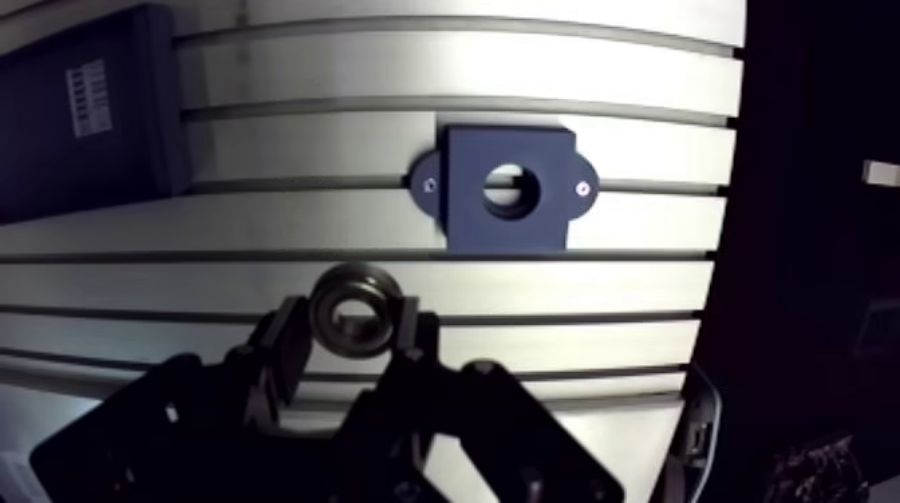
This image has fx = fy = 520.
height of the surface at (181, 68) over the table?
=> 0.0 centimeters
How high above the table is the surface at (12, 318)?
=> 0.0 centimeters
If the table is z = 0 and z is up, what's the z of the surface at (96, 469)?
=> 25.0 centimeters
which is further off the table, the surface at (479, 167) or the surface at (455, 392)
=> The surface at (455, 392)
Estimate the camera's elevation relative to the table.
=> 31.4 centimeters
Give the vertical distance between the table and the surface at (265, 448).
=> 24.2 centimeters
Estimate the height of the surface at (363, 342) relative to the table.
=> 16.0 centimeters
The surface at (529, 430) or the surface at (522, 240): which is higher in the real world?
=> The surface at (529, 430)
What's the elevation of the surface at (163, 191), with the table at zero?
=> 3.0 centimeters
